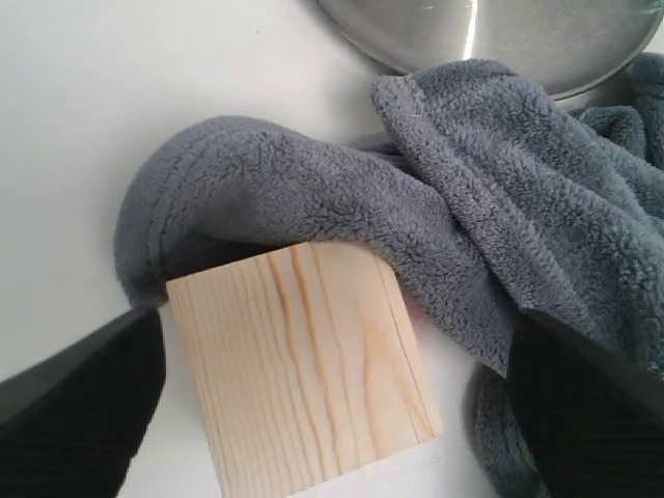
The towel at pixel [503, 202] closer than 5 cm to the fingertips?
(a) No
(b) Yes
a
